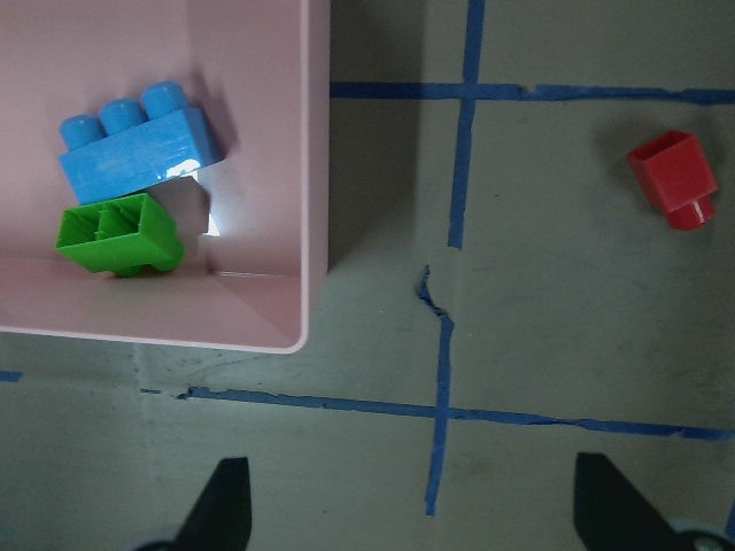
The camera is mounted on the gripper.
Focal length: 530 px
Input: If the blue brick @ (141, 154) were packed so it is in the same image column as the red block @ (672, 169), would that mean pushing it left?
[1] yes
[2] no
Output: [2]
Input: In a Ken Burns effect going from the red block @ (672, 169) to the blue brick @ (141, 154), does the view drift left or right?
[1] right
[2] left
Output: [2]
